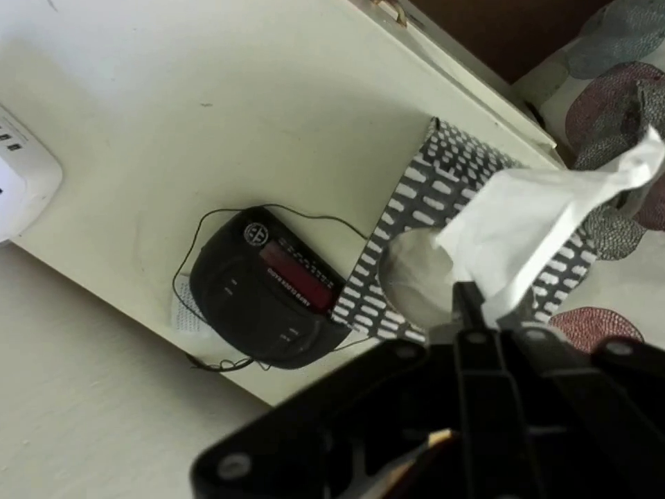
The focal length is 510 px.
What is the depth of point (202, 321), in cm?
47.6
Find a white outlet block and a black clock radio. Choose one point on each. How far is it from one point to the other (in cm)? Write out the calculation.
White outlet block: at (2, 172), depth ≈ 39.9 cm
Black clock radio: at (264, 285), depth ≈ 40.5 cm
Offset across the image ≈ 22.3 cm
Depth offset = 40.5 - 39.9 = 0.6 cm
Straight-line distance = √(offset across the image² + depth offset²) = √(22.3² + 0.6²) = 22.3 cm
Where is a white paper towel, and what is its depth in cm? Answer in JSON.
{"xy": [526, 212], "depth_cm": 15.1}
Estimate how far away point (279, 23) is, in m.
0.360
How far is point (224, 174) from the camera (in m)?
0.415
